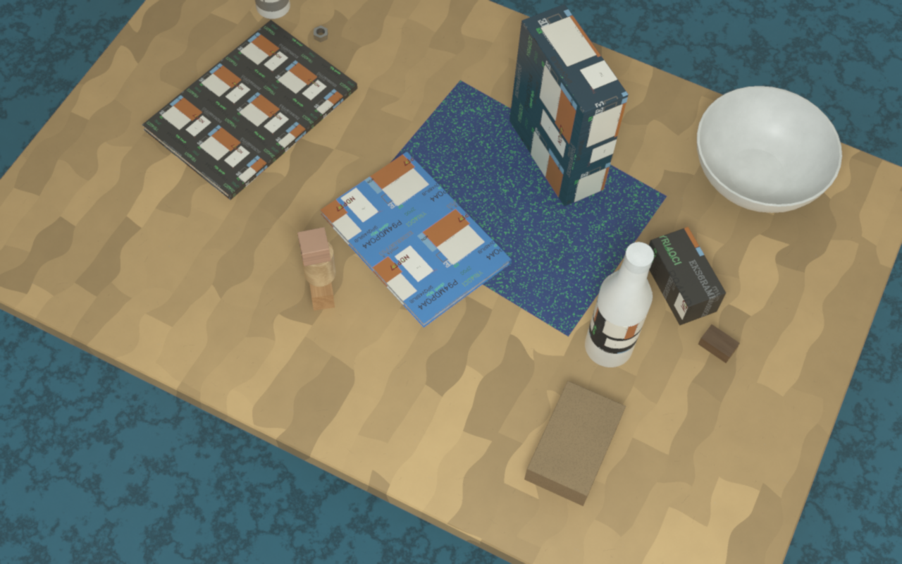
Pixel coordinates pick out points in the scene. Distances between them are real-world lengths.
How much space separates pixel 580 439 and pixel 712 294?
25.1 centimetres

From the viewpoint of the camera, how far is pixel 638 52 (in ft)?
9.064

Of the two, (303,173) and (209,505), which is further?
(209,505)

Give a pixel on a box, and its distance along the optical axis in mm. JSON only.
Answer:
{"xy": [574, 443], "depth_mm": 1400}

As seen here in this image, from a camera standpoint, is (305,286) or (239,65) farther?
(239,65)

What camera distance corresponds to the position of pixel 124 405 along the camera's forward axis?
7.625ft

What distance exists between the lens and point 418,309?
4.943 feet

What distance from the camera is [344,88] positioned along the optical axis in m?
1.662

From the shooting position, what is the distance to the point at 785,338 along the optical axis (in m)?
1.515

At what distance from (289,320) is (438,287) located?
0.191m

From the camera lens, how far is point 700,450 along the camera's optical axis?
1.443m

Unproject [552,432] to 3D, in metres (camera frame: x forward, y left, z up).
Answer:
(1.405, -0.117, -0.175)

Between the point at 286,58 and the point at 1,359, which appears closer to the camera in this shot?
the point at 286,58

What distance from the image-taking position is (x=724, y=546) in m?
1.389

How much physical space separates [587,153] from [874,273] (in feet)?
1.347

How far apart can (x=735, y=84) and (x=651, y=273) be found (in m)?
1.311

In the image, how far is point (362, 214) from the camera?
5.146 ft

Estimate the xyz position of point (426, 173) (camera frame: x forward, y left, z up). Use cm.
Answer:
(160.1, 3.2, 14.4)
